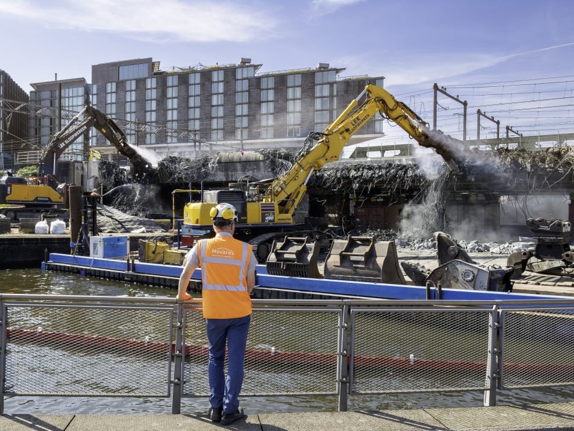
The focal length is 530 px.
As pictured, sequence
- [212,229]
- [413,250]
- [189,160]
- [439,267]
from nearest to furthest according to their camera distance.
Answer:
[439,267], [212,229], [413,250], [189,160]

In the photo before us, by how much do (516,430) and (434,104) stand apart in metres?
25.8

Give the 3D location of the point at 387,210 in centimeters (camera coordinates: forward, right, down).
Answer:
(3051, 577, -29)

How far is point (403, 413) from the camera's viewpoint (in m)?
4.33

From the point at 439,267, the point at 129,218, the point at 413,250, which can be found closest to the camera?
the point at 439,267

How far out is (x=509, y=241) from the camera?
79.8ft

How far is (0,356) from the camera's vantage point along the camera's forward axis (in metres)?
4.48

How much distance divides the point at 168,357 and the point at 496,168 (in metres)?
24.1

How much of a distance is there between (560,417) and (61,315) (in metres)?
4.47

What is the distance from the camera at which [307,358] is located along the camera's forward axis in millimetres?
5766

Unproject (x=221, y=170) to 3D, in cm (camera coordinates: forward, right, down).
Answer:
(3599, -445, -303)

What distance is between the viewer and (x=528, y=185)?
25520mm

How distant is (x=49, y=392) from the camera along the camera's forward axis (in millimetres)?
4563

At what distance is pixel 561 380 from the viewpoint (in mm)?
5020

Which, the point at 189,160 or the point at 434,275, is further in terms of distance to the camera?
the point at 189,160

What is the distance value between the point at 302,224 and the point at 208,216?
6294 mm

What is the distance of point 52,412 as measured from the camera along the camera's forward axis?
19.8ft

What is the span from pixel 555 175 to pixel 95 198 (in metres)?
20.3

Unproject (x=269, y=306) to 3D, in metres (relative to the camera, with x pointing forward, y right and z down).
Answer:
(5.05, -0.16, 0.86)

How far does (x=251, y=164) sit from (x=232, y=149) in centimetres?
3340

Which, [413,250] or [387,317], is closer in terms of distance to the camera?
[387,317]

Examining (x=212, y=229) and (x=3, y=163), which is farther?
(x=3, y=163)

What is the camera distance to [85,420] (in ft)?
13.4
